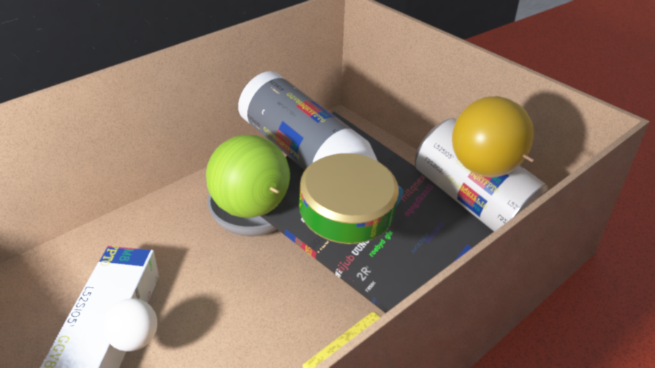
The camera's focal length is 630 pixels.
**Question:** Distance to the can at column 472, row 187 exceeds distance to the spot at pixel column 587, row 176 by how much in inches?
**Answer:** 3.1in

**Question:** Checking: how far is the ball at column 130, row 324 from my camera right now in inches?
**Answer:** 19.8in

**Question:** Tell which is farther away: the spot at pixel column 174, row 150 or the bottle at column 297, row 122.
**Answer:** the spot at pixel column 174, row 150

